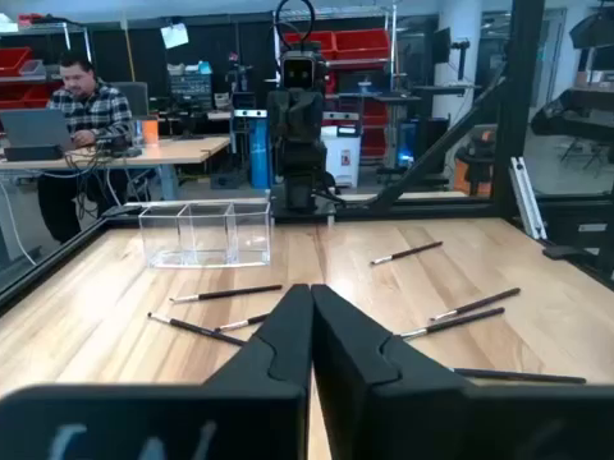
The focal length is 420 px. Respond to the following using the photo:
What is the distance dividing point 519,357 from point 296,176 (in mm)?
464

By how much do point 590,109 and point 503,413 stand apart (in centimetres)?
90.8

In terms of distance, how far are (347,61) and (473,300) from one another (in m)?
4.101

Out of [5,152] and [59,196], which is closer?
[5,152]

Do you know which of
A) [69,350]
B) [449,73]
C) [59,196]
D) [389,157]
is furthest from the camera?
[389,157]

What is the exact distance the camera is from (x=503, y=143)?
73.6 centimetres

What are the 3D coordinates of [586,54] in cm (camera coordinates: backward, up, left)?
(-416.2, 167.9, -265.4)

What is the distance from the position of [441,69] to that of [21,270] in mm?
3781

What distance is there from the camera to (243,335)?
1.411 ft

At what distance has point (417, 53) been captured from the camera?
162.85 inches

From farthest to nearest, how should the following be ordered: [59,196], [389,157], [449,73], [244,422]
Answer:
[389,157] > [449,73] > [59,196] > [244,422]

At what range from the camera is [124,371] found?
374mm

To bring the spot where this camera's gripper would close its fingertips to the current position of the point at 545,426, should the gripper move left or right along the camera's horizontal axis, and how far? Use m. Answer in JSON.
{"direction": "right", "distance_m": 0.020}

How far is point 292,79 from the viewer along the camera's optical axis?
1.959 feet

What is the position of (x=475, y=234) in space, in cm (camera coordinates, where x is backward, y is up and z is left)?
(-70.1, -0.7, -27.3)

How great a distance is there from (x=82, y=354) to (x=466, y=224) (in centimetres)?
63.0

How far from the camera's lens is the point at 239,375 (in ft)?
0.199

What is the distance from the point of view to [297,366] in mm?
64

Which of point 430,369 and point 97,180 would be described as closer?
point 430,369

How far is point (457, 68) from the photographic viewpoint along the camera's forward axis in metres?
3.776

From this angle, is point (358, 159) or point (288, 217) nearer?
point (288, 217)

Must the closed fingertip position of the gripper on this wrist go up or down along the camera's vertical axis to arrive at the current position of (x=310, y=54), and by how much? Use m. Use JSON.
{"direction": "up", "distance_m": 0.274}

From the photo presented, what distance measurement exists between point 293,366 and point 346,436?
20 mm

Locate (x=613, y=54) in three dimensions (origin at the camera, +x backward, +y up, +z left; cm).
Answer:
(-404.2, 162.1, -281.0)

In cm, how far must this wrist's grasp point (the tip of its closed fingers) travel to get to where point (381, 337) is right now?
3.7

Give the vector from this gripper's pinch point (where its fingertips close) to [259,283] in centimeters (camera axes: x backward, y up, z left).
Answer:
(-43.2, -5.0, 6.5)

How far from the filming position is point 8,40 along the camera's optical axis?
165.96 inches
